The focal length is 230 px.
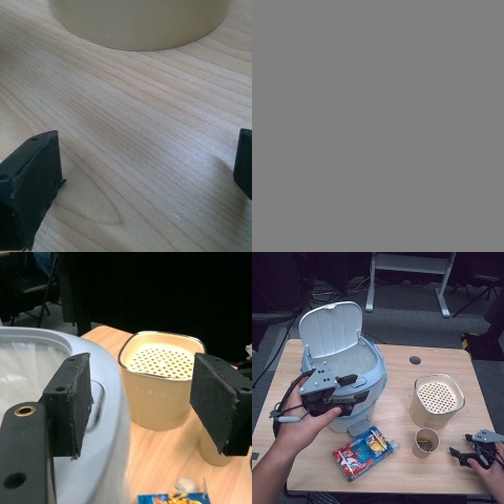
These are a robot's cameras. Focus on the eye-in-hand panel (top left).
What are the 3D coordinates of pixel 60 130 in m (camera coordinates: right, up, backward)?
(-0.032, -0.002, -0.114)

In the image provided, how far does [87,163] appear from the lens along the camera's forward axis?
0.105 m

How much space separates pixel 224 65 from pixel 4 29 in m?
0.142

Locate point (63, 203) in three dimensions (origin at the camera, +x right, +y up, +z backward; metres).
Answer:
(-0.026, -0.033, -0.096)

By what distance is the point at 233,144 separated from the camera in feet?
0.357

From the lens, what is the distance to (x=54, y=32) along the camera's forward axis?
0.149m

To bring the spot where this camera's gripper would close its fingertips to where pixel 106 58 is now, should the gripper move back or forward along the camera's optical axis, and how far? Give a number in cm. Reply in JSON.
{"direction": "forward", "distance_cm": 2.5}

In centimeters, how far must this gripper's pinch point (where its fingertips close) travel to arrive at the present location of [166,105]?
2.2

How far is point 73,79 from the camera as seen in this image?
0.129m

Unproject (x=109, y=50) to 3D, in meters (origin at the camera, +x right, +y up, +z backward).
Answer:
(-0.010, 0.046, -0.140)

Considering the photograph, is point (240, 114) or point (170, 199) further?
point (240, 114)

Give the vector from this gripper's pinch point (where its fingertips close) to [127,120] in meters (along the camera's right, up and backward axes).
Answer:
(-0.009, 0.009, -0.004)

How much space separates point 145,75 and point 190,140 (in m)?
0.046

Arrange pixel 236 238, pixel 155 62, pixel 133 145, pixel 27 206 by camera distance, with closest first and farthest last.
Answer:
1. pixel 27 206
2. pixel 236 238
3. pixel 133 145
4. pixel 155 62

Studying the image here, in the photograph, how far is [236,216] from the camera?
93mm

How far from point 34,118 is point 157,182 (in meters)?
0.069

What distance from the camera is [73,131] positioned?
11.3 centimetres

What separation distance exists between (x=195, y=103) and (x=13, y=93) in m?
0.099

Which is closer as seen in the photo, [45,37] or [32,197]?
[32,197]

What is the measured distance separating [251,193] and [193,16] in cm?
9.7

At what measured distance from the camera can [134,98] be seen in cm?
12.3

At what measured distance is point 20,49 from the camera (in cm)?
14.1

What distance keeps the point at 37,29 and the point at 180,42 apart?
9.3 cm

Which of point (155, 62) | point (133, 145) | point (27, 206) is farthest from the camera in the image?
point (155, 62)

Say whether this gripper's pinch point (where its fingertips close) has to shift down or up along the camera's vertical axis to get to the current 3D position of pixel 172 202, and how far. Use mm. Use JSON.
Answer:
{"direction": "down", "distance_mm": 26}

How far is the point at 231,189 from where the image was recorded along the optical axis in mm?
98

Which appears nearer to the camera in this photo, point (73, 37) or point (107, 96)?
point (107, 96)
